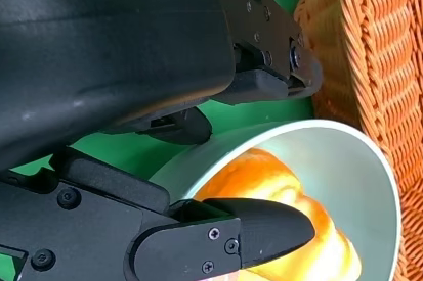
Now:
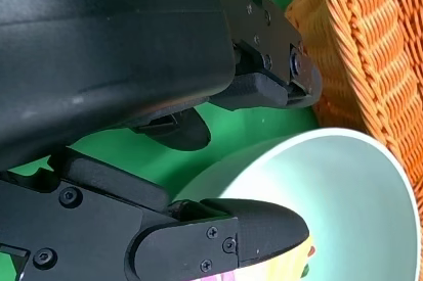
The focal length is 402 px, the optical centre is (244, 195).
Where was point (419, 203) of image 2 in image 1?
[404, 213]
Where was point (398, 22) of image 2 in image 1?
[409, 31]
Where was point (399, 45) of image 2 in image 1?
[407, 54]
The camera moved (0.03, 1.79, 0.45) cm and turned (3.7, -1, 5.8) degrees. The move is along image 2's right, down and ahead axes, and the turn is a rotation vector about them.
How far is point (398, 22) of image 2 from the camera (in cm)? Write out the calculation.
Same point in image 1: (409, 31)
Lens distortion: small
Corrected for the turn = (409, 31) rotated by (-3.7, 1, -5.8) degrees = (397, 44)
Disparity in y = 44 - 22 = 22 px
Pixels from centre = 44 - 195 = -151 px
Depth = (focal length * move down - pixels from centre * move ahead) / disparity = (402 * 1.79 - (-151) * 0.45) / 22 = (719.58 - (-67.95)) / 22 = 787.53 / 22 = 35.8 cm
